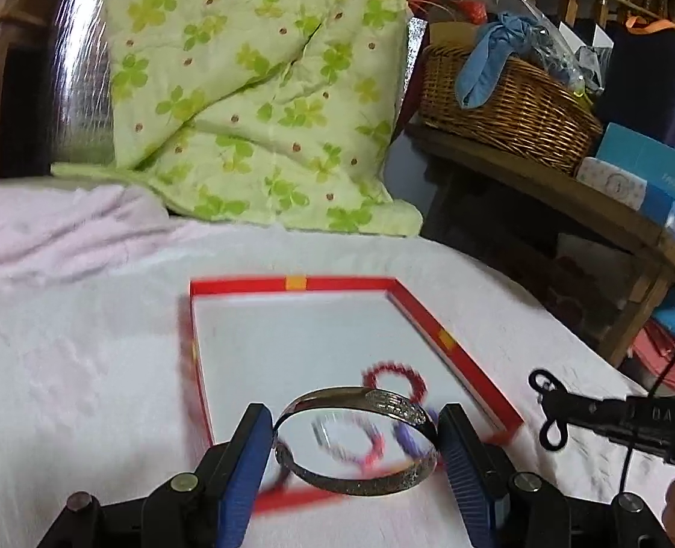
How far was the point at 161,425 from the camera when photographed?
0.246m

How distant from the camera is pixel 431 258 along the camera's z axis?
2.302 ft

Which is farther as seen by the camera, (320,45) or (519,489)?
(320,45)

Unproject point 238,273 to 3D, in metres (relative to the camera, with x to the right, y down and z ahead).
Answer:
(-0.135, -0.002, 0.490)

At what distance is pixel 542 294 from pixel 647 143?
50.3cm

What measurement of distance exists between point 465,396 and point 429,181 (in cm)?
96.8

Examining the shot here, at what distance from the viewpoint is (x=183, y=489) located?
6.5 cm

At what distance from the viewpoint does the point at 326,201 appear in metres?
0.818

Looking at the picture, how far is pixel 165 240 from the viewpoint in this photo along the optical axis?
53.7cm

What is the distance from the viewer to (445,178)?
3.888 feet

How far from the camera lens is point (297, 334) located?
14.79 inches

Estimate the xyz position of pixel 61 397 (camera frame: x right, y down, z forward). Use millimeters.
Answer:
(-233, 95, 232)

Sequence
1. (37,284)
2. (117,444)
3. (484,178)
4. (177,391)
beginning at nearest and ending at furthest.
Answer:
(117,444) → (177,391) → (37,284) → (484,178)

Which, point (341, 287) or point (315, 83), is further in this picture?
point (315, 83)

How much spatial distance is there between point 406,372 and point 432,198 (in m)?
0.974

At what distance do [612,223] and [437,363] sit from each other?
418 mm

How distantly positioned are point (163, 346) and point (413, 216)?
62.9cm

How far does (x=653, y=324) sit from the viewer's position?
0.886 metres

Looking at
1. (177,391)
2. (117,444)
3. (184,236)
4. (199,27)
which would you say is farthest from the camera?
(199,27)

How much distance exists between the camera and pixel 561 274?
0.803 m

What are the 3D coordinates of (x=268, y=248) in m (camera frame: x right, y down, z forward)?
(-0.109, -0.042, 0.582)

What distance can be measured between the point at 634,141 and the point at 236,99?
0.923 m

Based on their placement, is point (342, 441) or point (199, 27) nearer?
point (342, 441)
